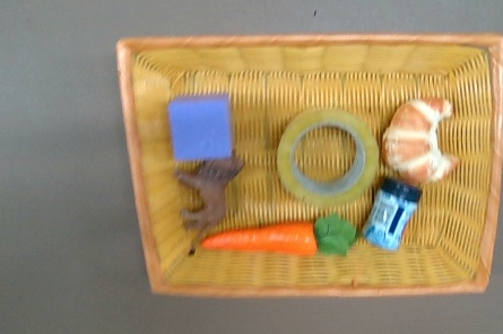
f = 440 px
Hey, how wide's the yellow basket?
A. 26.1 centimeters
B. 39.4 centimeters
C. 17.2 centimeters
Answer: B
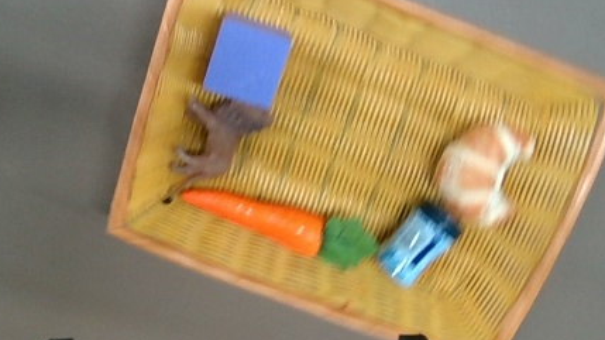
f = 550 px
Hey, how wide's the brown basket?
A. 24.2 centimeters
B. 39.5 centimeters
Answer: B
